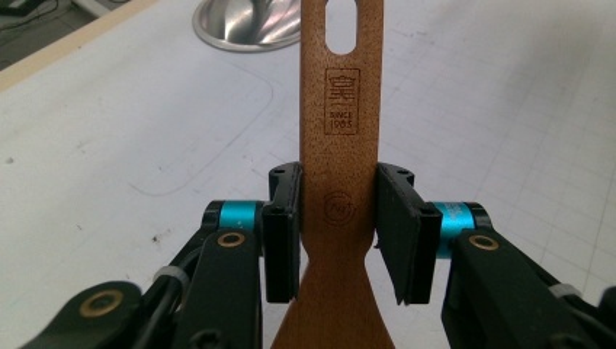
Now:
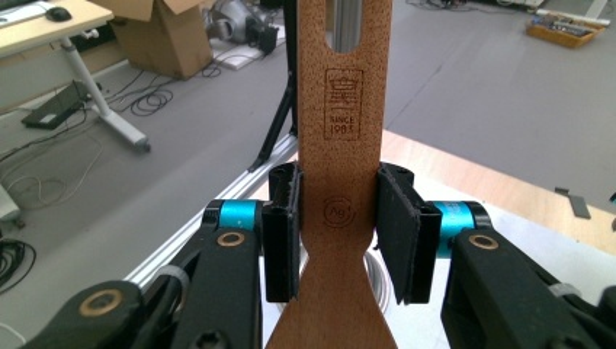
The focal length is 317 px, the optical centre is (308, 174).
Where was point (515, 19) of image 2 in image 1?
out of view
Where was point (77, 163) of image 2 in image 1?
hidden
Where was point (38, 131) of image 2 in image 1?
[9, 18]
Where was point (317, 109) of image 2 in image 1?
moved
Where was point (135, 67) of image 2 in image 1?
out of view
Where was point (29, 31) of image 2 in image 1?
out of view
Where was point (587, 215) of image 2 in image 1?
out of view
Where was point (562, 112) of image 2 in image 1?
out of view
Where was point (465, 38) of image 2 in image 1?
out of view
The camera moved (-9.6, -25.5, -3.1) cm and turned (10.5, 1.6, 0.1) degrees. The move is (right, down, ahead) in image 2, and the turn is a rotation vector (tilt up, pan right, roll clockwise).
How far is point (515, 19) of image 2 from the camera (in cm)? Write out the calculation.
Match in image 1: out of view, so can't triangulate
Estimated depth ≈ 257.3 cm
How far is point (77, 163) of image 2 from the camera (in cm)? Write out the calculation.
Match in image 1: hidden, so can't triangulate
Estimated depth ≈ 151.1 cm
